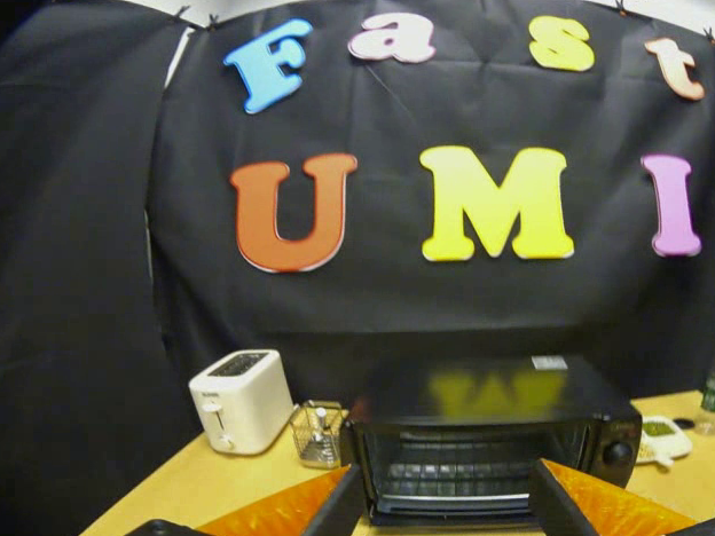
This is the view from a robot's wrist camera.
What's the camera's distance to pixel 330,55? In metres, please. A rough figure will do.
roughly 0.85 metres

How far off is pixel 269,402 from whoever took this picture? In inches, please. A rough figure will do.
roughly 24 inches

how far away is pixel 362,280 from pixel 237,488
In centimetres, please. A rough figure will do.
roughly 52 centimetres

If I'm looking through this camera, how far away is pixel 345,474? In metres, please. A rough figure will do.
roughly 0.13 metres

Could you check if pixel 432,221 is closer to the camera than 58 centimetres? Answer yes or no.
no

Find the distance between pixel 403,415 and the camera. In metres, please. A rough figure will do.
roughly 0.35 metres

